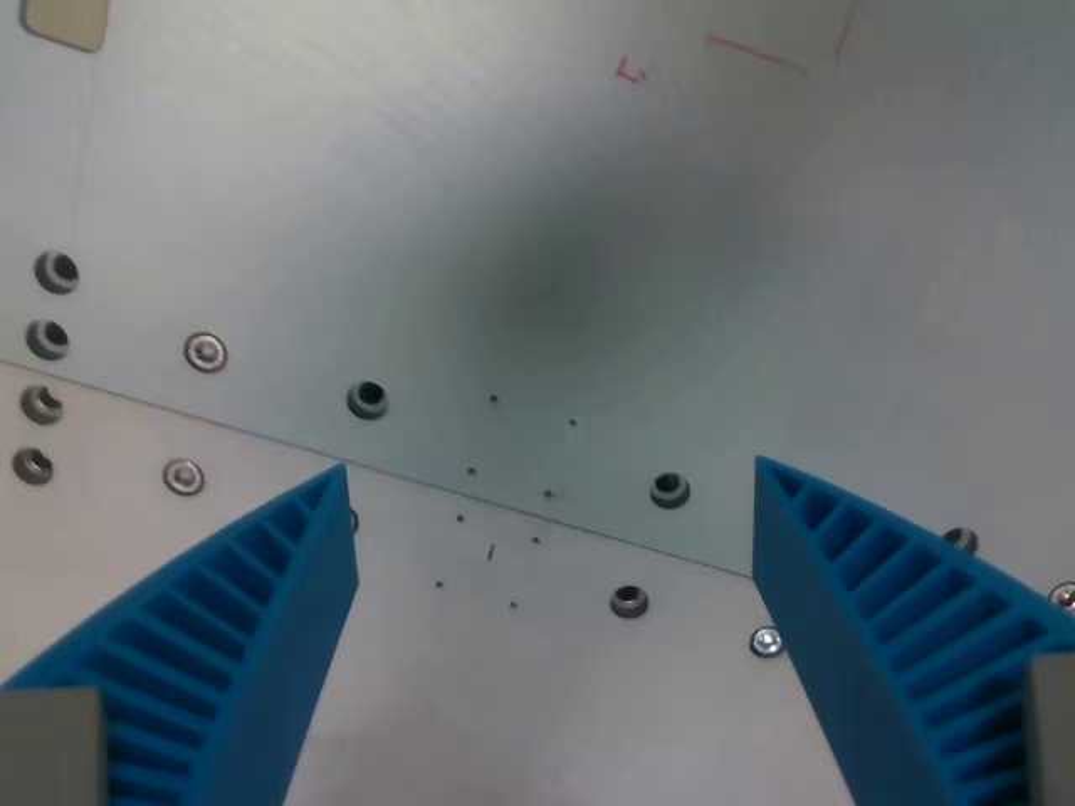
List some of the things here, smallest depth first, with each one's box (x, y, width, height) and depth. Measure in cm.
1. silver metal screw: [185, 332, 43, 41]; 44.1 cm
2. silver metal screw: [163, 458, 42, 39]; 46.2 cm
3. silver metal screw: [12, 448, 42, 37]; 46.3 cm
4. silver metal screw: [751, 626, 33, 32]; 48.8 cm

